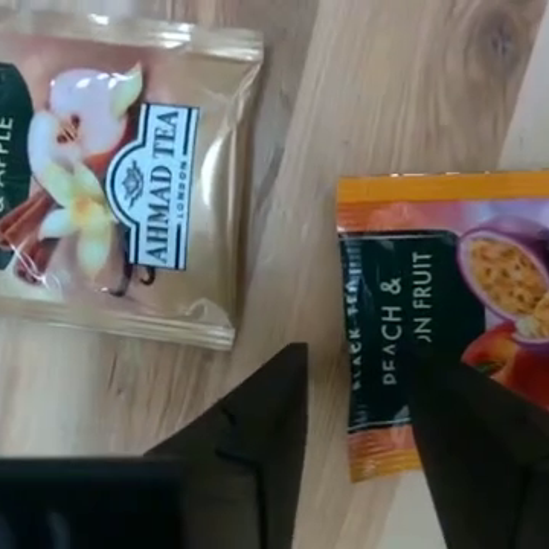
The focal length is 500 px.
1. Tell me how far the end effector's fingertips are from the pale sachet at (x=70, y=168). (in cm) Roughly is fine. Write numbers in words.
seven centimetres
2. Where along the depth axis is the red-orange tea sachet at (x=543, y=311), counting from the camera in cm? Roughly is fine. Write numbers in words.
ten centimetres
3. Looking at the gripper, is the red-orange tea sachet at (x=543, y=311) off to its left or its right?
right
